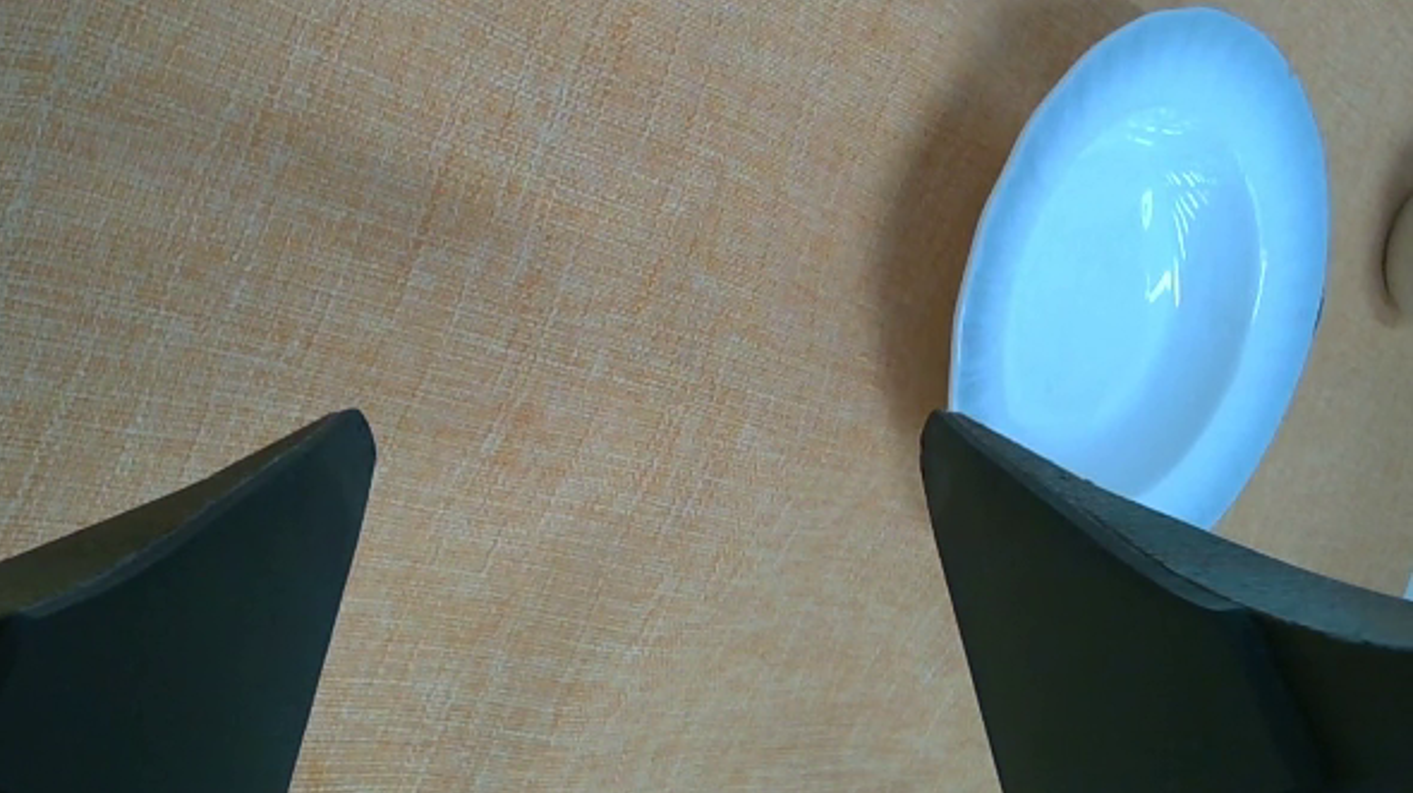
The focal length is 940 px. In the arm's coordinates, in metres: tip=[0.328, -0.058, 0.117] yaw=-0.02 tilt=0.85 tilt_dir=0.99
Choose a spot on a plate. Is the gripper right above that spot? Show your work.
Plate: pixel (1138, 307)
Where the gripper would land: (440, 328)
Offset right in the picture ≈ 0.268 m
Offset up in the picture ≈ -0.018 m (measured in the arm's xy plane; from this camera angle, the point appears above the landing spot)
Picture right, in the arm's axes = (cos(yaw), sin(yaw)) = (cos(-0.02), sin(-0.02)) = (1.000, -0.020)
Picture up, in the arm's axes = (-sin(yaw), cos(yaw)) = (0.020, 1.000)
Move = offset right × picture right + offset up × picture up = 0.268 × (1.000, -0.020) + (-0.018) × (0.020, 1.000) = (0.268, -0.023) m
Goal = tip + move = (0.328, -0.058) + (0.268, -0.023) = (0.596, -0.081) m
Length of the move = √(0.268² + (-0.023)²) = 0.269 m
Lined up (within 0.02 m)? 0.269 ≥ 0.02, so no
